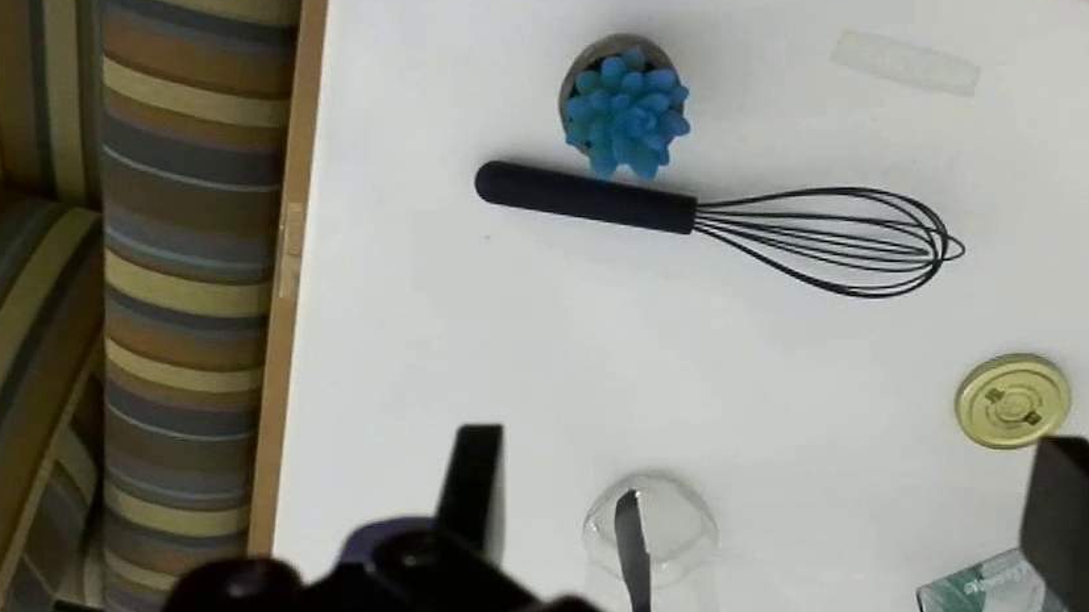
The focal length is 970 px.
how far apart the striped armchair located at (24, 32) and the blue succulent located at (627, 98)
about 56.1 cm

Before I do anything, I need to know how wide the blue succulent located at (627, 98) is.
about 5.4 cm

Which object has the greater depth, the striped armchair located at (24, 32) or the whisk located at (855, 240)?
the striped armchair

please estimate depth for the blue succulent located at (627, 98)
about 45.7 cm

